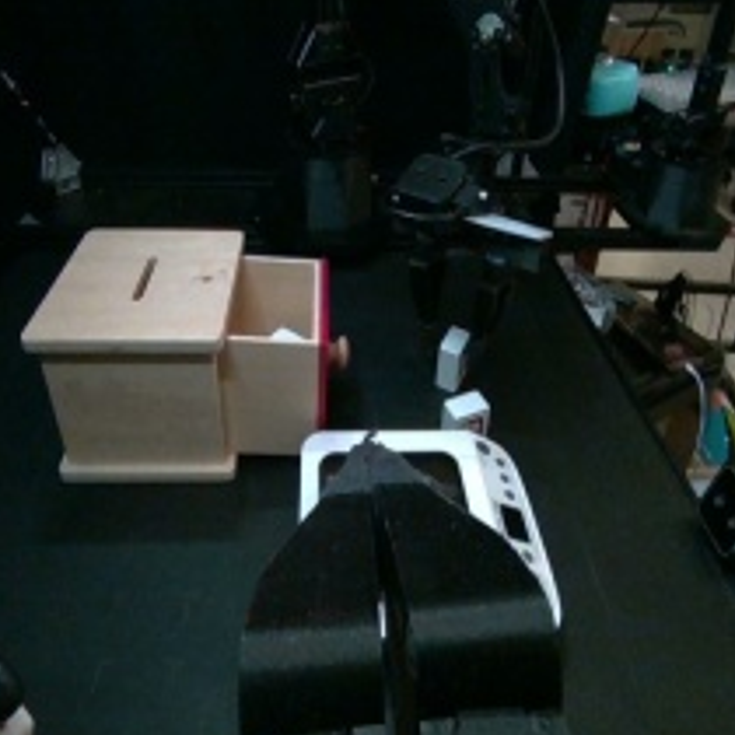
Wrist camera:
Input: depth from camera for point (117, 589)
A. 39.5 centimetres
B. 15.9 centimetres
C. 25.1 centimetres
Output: A
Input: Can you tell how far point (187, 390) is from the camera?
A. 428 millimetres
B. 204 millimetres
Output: A
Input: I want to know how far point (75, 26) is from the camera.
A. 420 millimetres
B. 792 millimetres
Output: B
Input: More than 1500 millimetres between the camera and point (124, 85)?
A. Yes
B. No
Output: B
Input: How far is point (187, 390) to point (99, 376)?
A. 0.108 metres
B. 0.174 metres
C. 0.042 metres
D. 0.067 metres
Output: D
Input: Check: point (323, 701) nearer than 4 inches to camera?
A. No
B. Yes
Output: B
